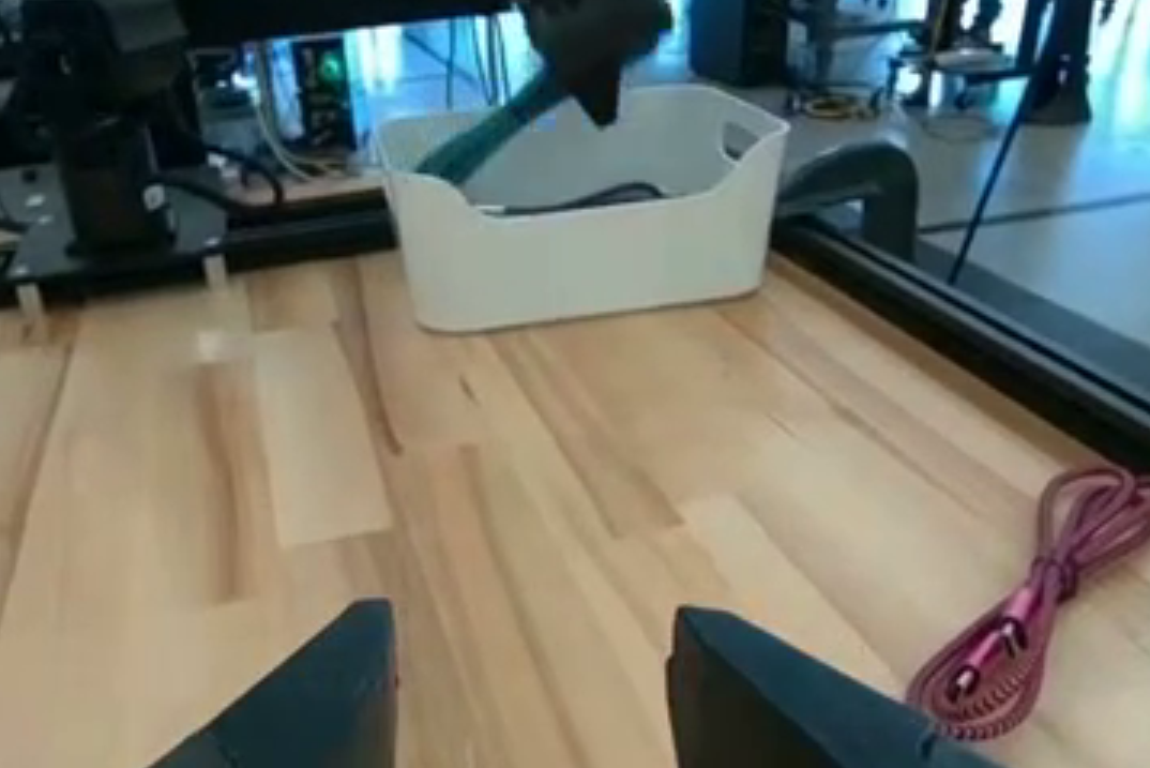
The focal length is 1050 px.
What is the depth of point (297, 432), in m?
0.444
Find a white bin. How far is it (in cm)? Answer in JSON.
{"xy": [505, 271], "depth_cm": 49.9}
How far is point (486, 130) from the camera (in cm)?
48.7
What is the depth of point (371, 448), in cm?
42.6
